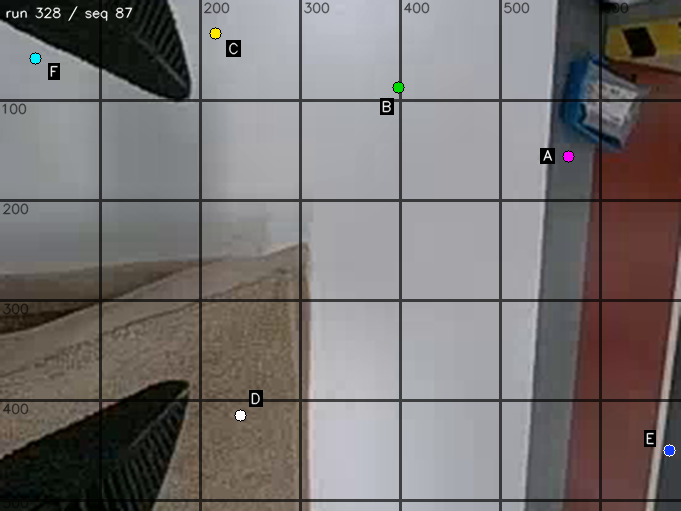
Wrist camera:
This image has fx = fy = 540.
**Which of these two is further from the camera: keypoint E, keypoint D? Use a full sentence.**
Between keypoint E and keypoint D, the object deeper in the scene is keypoint E.

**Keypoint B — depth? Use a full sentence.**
In this image, the depth of keypoint B is roughly 0.292m.

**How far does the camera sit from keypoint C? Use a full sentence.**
From the viewpoint of this photo, keypoint C is 0.236m away.

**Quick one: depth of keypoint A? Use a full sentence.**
Keypoint A sits 1.725m from the camera.

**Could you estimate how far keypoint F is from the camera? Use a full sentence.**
The depth at keypoint F is 0.205m.

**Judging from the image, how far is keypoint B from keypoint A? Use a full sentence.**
The Euclidean distance from keypoint B to keypoint A measures 1.632m.

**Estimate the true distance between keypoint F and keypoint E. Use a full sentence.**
As the crow flies, keypoint F to keypoint E is 3.438m.

